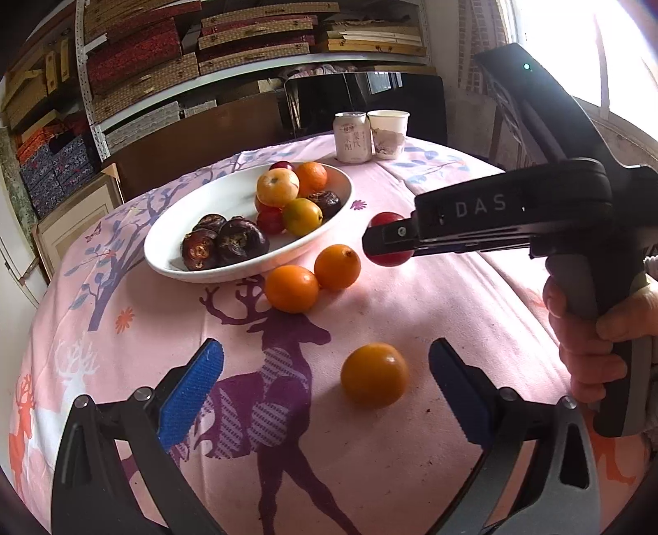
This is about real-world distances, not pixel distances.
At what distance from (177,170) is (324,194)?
1045 millimetres

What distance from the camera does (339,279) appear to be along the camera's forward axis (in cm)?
18.8

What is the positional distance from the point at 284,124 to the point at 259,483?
1267mm

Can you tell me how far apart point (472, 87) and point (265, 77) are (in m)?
1.13

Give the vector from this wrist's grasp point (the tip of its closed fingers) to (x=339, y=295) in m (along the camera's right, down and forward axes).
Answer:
(0.011, -0.015, 0.070)

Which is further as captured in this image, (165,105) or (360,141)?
(165,105)

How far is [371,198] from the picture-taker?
31.3cm

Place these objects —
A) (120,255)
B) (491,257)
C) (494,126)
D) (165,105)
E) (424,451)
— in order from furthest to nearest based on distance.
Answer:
1. (165,105)
2. (494,126)
3. (120,255)
4. (491,257)
5. (424,451)

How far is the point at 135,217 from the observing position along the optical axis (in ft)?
1.30

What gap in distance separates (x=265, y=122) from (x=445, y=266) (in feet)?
3.70

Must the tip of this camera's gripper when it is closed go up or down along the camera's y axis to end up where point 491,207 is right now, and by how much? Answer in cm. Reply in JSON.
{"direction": "up", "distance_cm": 5.7}

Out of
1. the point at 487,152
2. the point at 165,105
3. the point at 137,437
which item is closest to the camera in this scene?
the point at 137,437

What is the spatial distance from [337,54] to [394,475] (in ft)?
4.88

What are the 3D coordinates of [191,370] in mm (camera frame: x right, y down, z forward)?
(-51, 38, 81)

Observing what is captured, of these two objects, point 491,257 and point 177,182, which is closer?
point 491,257

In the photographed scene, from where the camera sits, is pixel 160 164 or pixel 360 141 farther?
pixel 160 164

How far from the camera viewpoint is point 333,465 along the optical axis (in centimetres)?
10.7

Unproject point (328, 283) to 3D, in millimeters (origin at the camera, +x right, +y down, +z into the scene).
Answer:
(2, 9, 191)

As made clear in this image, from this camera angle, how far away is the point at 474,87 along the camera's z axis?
940mm

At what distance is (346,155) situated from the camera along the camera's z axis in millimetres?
409

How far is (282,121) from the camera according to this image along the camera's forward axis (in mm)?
1044

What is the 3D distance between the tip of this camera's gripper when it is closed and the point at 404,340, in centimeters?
6.4

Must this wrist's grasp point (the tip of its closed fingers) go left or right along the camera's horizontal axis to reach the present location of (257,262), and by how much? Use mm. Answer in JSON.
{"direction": "left", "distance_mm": 51}

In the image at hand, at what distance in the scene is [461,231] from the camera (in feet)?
0.27

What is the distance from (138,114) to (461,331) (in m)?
1.38

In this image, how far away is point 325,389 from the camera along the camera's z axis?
0.14m

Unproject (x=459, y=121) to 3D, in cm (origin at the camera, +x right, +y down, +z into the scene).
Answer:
(82.8, -92.3, 119.5)
